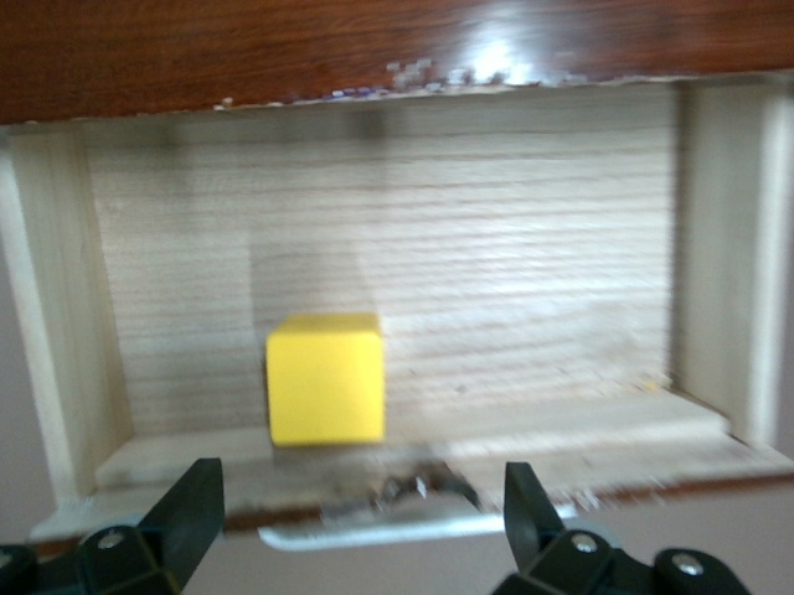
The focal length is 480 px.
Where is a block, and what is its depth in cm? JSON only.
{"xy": [325, 379], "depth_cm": 20.8}
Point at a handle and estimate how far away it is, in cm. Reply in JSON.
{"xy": [411, 526], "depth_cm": 22.2}
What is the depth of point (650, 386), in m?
0.266
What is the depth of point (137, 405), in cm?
25.0
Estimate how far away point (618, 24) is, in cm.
16.3
